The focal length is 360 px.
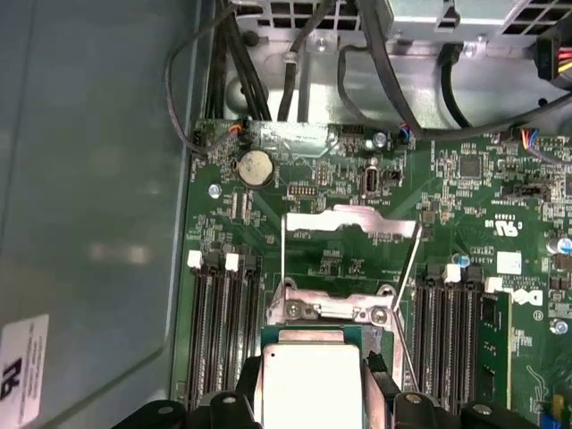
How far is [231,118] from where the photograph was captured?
0.756 feet

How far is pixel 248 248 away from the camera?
20.5cm

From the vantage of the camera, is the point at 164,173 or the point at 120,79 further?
the point at 164,173

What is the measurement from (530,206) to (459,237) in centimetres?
4.3

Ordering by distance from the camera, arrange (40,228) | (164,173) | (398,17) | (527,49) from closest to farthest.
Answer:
(40,228) → (398,17) → (164,173) → (527,49)

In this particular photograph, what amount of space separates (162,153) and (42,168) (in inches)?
3.23

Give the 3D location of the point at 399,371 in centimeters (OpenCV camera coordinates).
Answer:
(6.2, 8.2, 19.1)

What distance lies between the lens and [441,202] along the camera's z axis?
200 millimetres

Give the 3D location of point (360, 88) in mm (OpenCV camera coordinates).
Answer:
(48, -83, 223)

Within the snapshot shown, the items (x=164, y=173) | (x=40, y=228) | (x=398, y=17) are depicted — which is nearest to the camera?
(x=40, y=228)

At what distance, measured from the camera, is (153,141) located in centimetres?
16.8

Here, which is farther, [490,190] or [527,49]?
[527,49]

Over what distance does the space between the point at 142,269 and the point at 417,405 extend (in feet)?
0.416

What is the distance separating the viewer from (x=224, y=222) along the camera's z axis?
0.679ft

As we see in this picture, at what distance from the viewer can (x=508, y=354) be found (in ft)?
0.524

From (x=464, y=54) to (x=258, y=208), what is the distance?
16.2cm

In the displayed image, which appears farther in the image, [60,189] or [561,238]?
[561,238]

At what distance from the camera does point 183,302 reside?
202 millimetres

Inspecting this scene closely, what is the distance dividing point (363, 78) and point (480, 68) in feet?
0.238

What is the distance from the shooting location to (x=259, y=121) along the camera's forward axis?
21.1 cm

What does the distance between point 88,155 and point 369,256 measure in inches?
5.75

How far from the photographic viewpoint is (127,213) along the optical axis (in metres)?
0.149

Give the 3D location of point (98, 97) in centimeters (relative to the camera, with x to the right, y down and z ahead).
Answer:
(-6.6, -4.3, 12.4)
